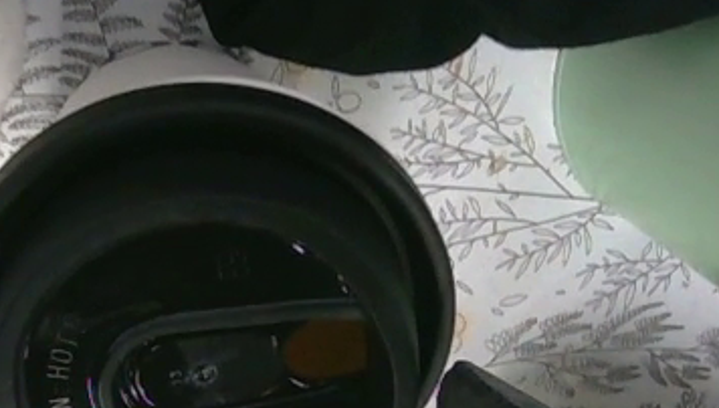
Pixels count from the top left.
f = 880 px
Please compare the point at (360, 67) and the point at (437, 334) and say which is nearer to the camera.
The point at (437, 334)
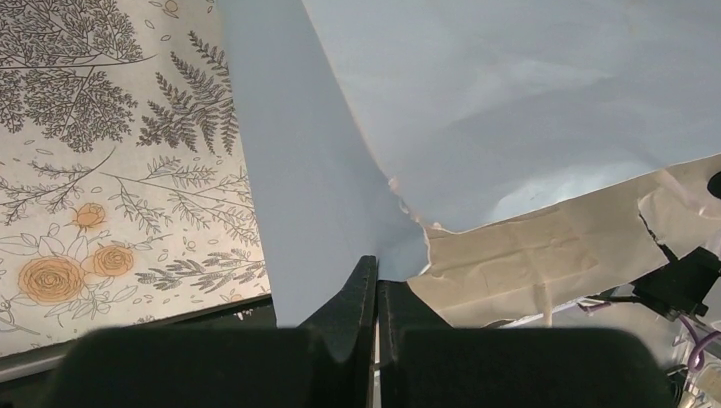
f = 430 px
Please compare the point at (159, 1) and the point at (24, 369) and say which is nearer to the camera.
The point at (159, 1)
